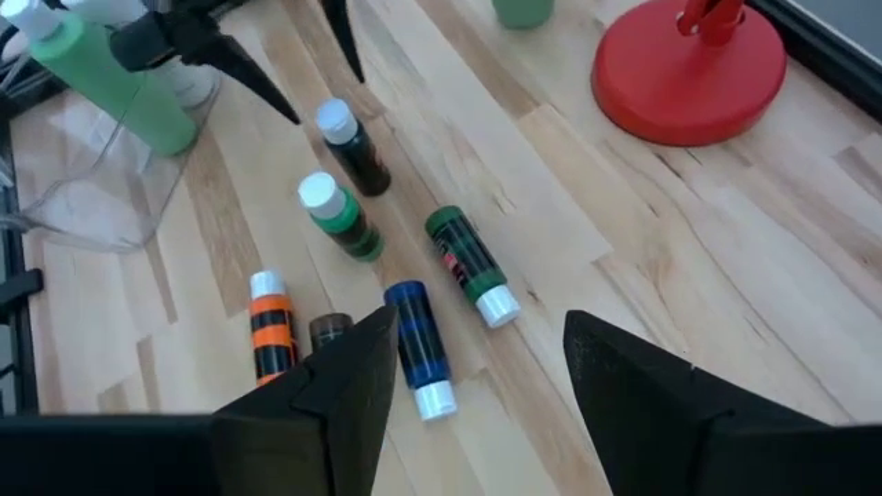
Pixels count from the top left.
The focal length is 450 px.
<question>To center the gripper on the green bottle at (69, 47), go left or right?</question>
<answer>left</answer>
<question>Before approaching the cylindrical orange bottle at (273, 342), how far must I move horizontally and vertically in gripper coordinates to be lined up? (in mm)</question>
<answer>left by 141 millimetres and down by 129 millimetres</answer>
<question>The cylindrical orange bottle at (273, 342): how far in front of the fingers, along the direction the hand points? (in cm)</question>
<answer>19.9 centimetres</answer>
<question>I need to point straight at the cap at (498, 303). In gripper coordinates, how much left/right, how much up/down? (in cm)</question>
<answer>right by 2.8 centimetres and down by 9.2 centimetres</answer>
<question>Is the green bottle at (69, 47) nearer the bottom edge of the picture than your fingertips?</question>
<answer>no</answer>
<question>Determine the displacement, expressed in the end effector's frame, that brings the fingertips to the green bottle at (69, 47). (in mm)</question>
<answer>left by 311 millimetres, up by 84 millimetres and forward by 293 millimetres</answer>
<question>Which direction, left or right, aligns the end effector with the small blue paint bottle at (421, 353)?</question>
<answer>left</answer>
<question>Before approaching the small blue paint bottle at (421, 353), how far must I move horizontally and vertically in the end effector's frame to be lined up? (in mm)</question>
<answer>left by 27 millimetres and down by 123 millimetres</answer>
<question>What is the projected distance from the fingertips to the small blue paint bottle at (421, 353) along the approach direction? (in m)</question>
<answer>0.175 metres</answer>
